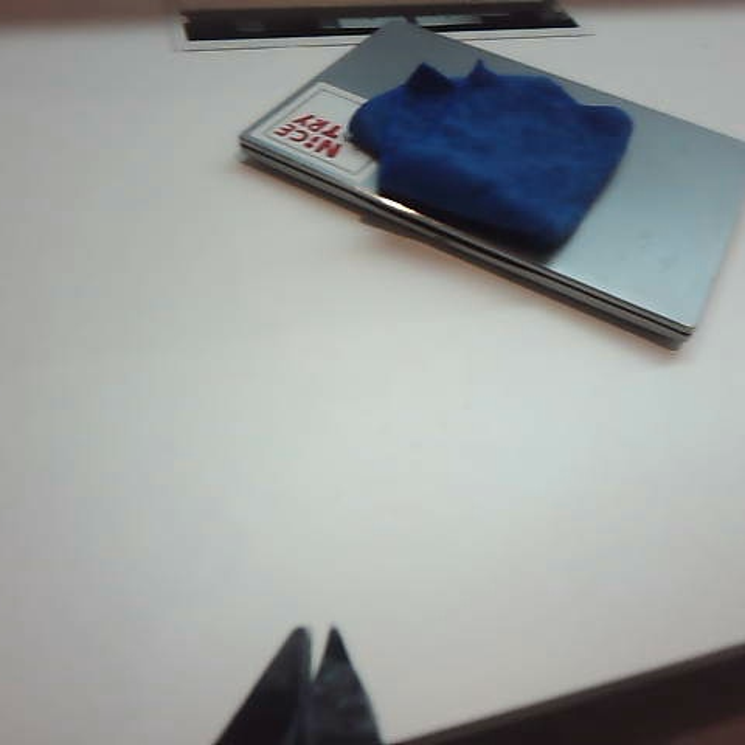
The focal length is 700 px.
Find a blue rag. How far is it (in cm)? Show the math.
Pixel: (488, 151)
Edges: (363, 104), (604, 185)
Span in pixels = sqrt((604 - 363)^2 + (185 - 104)^2) = 254 px
Actual span ≈ 17.2 cm
Distance = focal length * actual span / span in pixels = 700 * 17.2 / 254 = 47.4 cm
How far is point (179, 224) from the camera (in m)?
0.452
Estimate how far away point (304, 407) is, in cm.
37.0
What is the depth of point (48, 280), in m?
0.411
